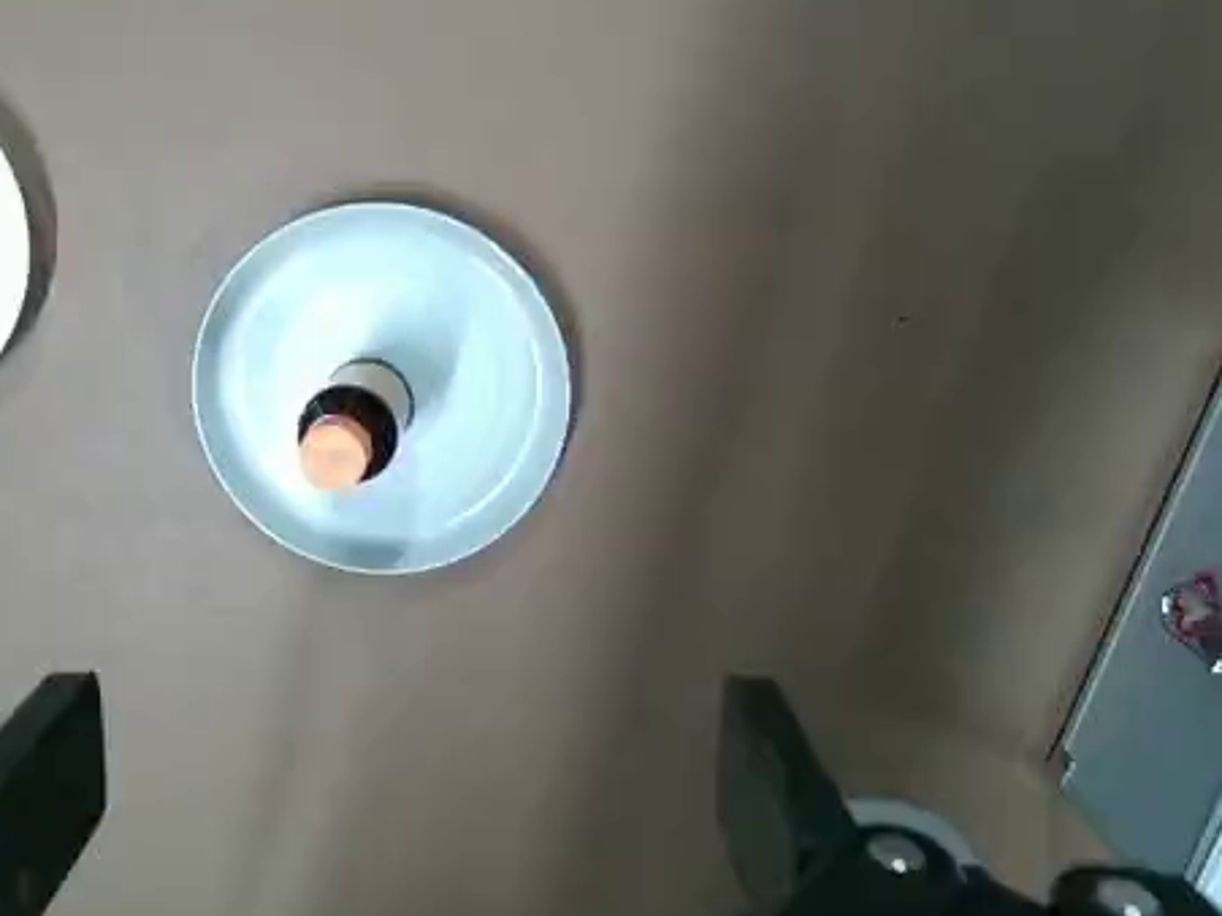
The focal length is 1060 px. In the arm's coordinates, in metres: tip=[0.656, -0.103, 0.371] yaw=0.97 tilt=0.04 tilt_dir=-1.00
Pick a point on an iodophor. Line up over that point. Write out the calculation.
Iodophor: at (359, 424)
Where the gripper would land: (481, 334)
Gap right in the picture ≈ -0.048 m
Gap up in the picture ≈ -0.026 m
Picture right, in the arm's axes = (cos(yaw), sin(yaw)) = (cos(0.97), sin(0.97)) = (0.565, 0.825)
Picture up, in the arm's axes = (-sin(yaw), cos(yaw)) = (-0.825, 0.565)
Move = gap right × picture right + gap up × picture up = -0.048 × (0.565, 0.825) + (-0.026) × (-0.825, 0.565) = (-0.006, -0.054) m
Goal = tip + move = (0.656, -0.103) + (-0.006, -0.054) = (0.650, -0.157) m
Distance to move = √((-0.006)² + (-0.054)²) = 0.054 m
Lined up before the move (within 0.02 m)? 0.054 ≥ 0.02, so no
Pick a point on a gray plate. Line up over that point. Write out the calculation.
Gray plate: at (475, 288)
Where the gripper would land: (481, 334)
Gap right in the picture ≈ -0.002 m
Gap up in the picture ≈ 0.023 m
Picture right, in the arm's axes = (cos(yaw), sin(yaw)) = (cos(0.97), sin(0.97)) = (0.565, 0.825)
Picture up, in the arm's axes = (-sin(yaw), cos(yaw)) = (-0.825, 0.565)
Move = gap right × picture right + gap up × picture up = -0.002 × (0.565, 0.825) + 0.023 × (-0.825, 0.565) = (-0.020, 0.011) m
Goal = tip + move = (0.656, -0.103) + (-0.020, 0.011) = (0.636, -0.092) m
Distance to move = √((-0.020)² + 0.011²) = 0.023 m
Lined up before the move (within 0.02 m)? 0.023 ≥ 0.02, so no
